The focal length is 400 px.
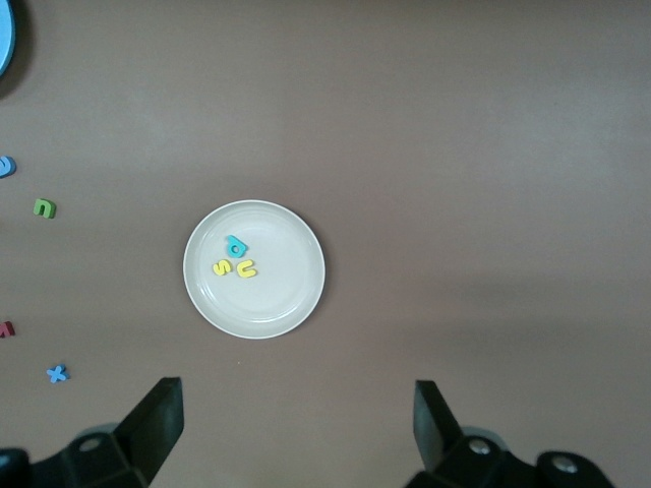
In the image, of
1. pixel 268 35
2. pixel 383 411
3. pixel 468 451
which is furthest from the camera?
pixel 383 411

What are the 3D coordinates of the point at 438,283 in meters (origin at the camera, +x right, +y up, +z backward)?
(0.161, -0.055, -0.571)

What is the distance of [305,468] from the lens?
618 millimetres

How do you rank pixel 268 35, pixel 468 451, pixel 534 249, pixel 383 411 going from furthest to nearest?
pixel 383 411 > pixel 534 249 > pixel 268 35 > pixel 468 451

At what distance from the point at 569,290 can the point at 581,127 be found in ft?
0.76

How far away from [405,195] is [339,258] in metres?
0.13

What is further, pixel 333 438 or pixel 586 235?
pixel 333 438

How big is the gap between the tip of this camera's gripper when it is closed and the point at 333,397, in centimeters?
46.9

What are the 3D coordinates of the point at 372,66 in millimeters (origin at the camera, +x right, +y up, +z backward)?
(60, 242, -530)

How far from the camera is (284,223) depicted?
55.2 cm

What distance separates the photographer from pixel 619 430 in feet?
1.96

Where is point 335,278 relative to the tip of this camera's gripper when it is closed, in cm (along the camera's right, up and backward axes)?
(2.1, 1.3, -40.9)

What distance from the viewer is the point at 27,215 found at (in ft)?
1.86

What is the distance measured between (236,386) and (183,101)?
1.394ft

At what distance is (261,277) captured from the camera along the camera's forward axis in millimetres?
569

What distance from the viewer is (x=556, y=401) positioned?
0.59 metres

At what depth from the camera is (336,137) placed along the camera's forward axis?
54.4 centimetres

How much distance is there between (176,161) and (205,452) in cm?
45.3

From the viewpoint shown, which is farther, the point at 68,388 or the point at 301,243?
the point at 68,388

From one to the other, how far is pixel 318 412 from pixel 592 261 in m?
0.46

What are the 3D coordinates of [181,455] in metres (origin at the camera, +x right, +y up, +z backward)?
(-0.233, -0.335, -0.620)

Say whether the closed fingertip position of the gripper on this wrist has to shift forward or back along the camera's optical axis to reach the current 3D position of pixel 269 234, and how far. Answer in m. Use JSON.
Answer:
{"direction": "forward", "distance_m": 0.395}

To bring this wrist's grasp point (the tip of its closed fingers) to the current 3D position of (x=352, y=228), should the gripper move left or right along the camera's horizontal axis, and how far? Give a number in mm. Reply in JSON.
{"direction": "right", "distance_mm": 46}

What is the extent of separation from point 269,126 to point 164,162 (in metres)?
0.16

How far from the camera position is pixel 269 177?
554 millimetres

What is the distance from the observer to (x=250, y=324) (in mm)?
576

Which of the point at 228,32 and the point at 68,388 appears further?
the point at 68,388
